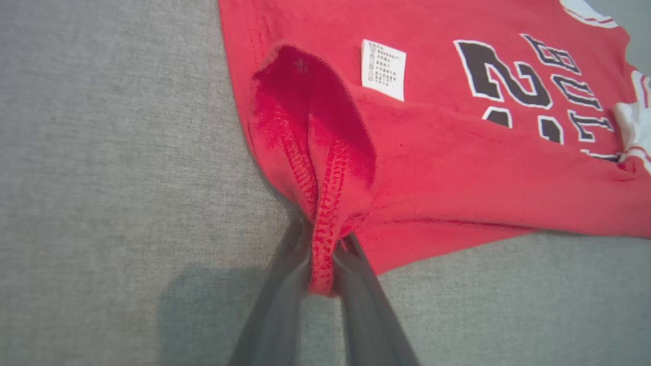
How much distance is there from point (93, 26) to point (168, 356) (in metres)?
0.134

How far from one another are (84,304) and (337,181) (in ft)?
0.317

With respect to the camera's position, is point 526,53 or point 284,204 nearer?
point 284,204

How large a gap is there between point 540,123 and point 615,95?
144mm

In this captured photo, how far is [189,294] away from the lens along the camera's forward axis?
9.4 cm

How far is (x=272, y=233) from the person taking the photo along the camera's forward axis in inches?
4.24

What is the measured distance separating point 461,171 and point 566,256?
116 millimetres

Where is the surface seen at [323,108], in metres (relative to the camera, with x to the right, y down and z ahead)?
(-0.001, -0.030, 0.107)

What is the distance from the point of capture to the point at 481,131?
0.499ft

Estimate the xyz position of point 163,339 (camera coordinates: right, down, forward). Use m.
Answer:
(-0.057, 0.055, 0.087)

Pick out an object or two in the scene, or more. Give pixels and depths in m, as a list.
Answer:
- bunched hem (326, 197): 0.095 m

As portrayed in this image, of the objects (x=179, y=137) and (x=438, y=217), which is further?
(x=438, y=217)

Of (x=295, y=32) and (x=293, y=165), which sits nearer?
(x=293, y=165)

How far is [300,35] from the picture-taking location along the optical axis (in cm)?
13.0

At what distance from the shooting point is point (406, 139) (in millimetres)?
133

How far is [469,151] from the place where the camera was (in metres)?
0.148

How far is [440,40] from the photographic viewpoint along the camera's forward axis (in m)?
0.170

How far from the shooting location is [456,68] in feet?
0.545
